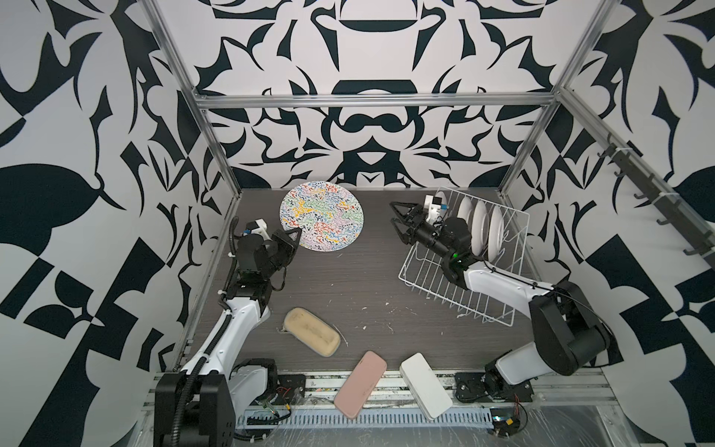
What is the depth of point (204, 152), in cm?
105.8
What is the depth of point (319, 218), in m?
0.861
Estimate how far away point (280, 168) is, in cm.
120.3
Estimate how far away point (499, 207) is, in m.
1.043
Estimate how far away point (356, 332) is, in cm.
85.6
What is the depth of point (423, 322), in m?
0.874
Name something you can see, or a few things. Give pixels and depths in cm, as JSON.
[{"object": "beige glasses case", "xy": [312, 331], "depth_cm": 81.7}]
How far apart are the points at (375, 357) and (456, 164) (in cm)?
84.0
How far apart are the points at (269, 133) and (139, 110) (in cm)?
42.4
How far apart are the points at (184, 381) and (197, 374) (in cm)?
2.5
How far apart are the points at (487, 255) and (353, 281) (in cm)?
45.2
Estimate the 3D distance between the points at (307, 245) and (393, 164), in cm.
57.1
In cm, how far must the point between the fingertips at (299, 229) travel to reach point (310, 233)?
3.3
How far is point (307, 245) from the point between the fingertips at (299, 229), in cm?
5.6
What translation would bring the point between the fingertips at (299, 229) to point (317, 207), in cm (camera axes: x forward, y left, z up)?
5.9, -4.3, 6.5
